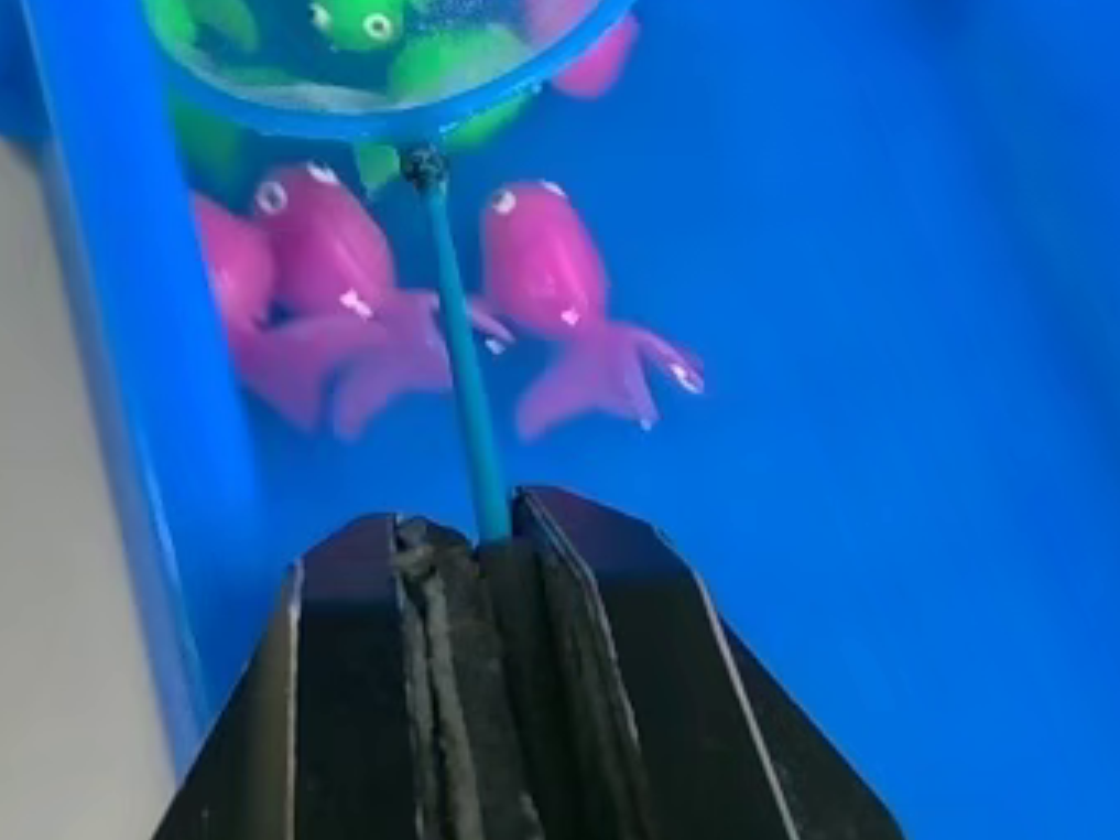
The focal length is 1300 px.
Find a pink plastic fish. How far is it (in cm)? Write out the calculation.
Position in the image: (543, 279)
Edge pixels: (482, 237), (621, 414)
Span in pixels = √((621 - 482)² + (414 - 237)²) = 225 px
Actual span ≈ 3.4 cm
Distance from the camera = focal length · actual span / span in pixels = 1300 · 3.4 / 225 = 19.6 cm
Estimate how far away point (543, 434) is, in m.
0.193
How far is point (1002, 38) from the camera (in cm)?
24.3
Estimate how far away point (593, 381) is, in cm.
19.5
